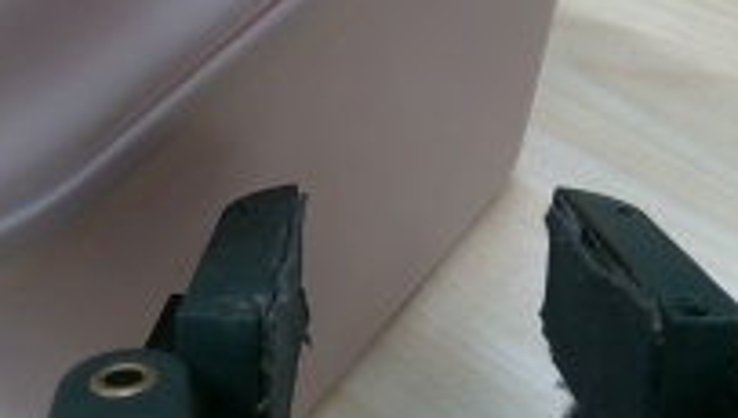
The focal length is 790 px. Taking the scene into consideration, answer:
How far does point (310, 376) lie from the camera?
180 millimetres

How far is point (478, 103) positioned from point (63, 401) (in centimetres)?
12.5

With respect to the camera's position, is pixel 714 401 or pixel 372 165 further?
pixel 372 165

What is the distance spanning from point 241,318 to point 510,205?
164 millimetres

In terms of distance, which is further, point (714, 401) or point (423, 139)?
point (423, 139)

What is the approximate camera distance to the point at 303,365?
0.571 ft

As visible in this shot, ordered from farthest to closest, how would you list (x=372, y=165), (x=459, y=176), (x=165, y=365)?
(x=459, y=176) > (x=372, y=165) > (x=165, y=365)

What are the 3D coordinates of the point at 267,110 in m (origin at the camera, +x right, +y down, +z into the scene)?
(-0.012, -0.011, 0.091)

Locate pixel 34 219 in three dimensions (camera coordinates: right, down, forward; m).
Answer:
(-0.035, 0.001, 0.083)

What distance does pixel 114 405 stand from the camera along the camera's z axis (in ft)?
0.21

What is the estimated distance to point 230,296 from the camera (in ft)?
0.24

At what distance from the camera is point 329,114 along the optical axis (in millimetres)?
106

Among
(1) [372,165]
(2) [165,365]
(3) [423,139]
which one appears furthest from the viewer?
(3) [423,139]

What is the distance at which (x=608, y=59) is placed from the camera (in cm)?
26.0

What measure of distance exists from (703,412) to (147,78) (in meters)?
0.07

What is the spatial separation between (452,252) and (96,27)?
150mm

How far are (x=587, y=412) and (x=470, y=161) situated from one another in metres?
0.10

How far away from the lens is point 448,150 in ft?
0.57

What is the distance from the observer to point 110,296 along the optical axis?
8.8 centimetres

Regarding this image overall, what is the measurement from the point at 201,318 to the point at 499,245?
157 millimetres

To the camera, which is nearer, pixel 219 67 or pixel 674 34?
pixel 219 67

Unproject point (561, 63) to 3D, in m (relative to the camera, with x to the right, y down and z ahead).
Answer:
(0.063, -0.048, 0.259)

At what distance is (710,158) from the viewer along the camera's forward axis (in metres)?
0.24
